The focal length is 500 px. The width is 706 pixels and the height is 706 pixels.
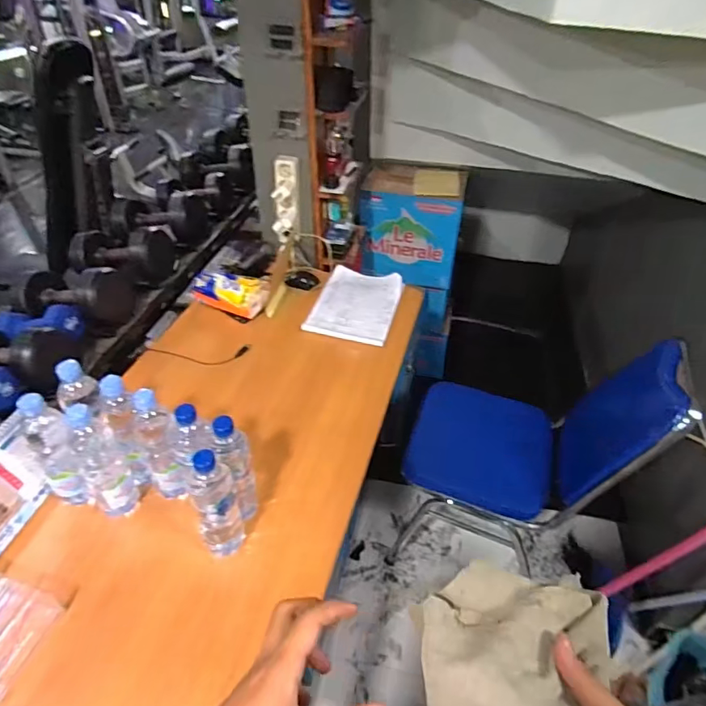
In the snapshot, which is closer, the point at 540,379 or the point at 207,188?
the point at 207,188

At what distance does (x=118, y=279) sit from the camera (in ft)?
4.919

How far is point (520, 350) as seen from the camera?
2.575m

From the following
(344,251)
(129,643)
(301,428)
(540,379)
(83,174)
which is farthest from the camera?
(540,379)

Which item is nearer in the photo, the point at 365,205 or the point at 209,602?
the point at 209,602

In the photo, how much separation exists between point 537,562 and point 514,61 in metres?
1.658

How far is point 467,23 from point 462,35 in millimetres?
41

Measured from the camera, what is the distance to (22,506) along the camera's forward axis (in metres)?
0.905

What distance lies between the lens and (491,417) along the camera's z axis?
1399 millimetres

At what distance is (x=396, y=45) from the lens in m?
1.771

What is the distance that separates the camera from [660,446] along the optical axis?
108.0 centimetres

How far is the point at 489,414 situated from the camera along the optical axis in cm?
140.5

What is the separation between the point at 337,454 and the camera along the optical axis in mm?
1033

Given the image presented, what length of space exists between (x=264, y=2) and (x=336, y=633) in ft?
5.690

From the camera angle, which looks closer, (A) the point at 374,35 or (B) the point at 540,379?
(A) the point at 374,35

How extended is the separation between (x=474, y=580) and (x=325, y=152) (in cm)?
138.0

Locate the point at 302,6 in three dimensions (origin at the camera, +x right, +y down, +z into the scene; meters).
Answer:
(-0.125, -0.870, 1.255)

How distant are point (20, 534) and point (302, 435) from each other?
0.529 metres

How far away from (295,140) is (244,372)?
69.4 cm

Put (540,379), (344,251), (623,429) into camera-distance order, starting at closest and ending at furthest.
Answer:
(623,429), (344,251), (540,379)

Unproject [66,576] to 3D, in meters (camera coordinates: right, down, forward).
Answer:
(-0.474, 0.369, 0.835)

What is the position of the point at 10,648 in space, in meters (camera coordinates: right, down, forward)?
(-0.503, 0.435, 0.743)

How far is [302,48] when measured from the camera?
129.9 centimetres
